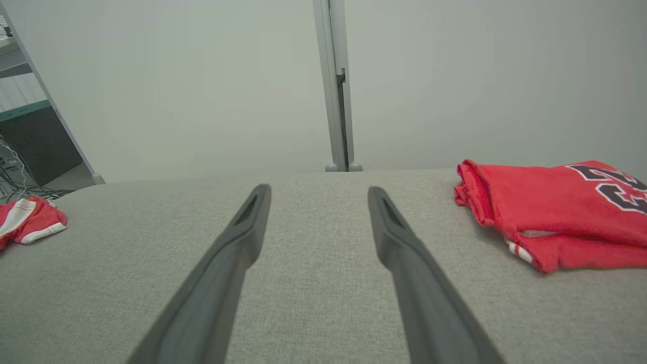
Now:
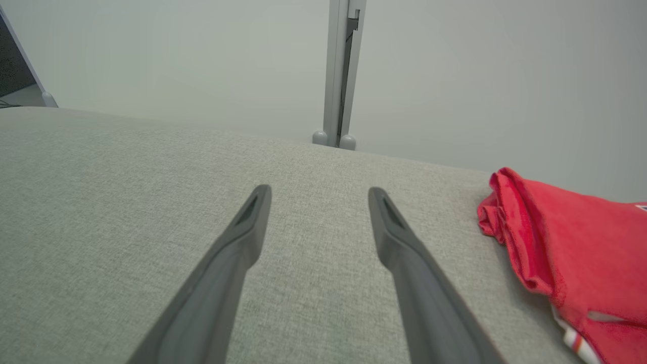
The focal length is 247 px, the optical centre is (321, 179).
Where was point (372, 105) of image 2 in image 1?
[369, 135]
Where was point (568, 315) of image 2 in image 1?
[507, 234]
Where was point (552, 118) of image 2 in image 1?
[517, 116]
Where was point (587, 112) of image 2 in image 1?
[543, 106]
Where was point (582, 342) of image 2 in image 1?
[519, 247]
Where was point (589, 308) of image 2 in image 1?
[517, 227]
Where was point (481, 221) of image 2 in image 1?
[456, 198]
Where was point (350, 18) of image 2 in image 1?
[338, 75]
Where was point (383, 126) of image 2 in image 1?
[381, 150]
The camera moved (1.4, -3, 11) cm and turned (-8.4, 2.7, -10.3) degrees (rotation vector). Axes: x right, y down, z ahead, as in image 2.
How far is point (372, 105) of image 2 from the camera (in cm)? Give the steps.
Same point in image 1: (369, 135)
Lens distortion: small
Corrected for the turn = (369, 135) rotated by (8.4, -2.7, 10.3) degrees = (369, 106)
Disparity in x = 369 − 372 = -3 px, too small to triangulate
Estimated depth ≈ 54.6 cm
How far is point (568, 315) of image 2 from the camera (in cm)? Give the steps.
Same point in image 1: (507, 234)
Lens distortion: too large to triangulate
Estimated depth ≈ 12.9 cm
